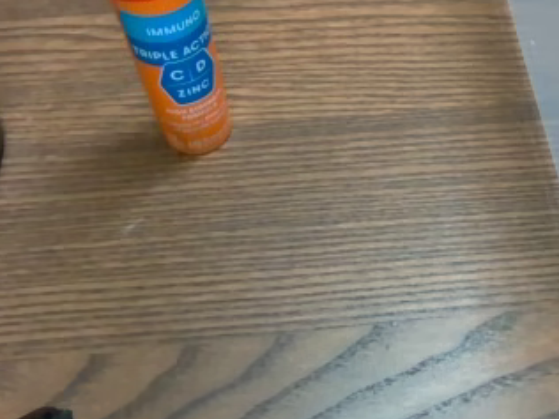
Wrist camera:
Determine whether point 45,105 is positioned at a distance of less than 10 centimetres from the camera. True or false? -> False
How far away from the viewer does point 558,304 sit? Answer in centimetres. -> 19.1
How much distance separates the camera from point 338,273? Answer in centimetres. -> 20.4
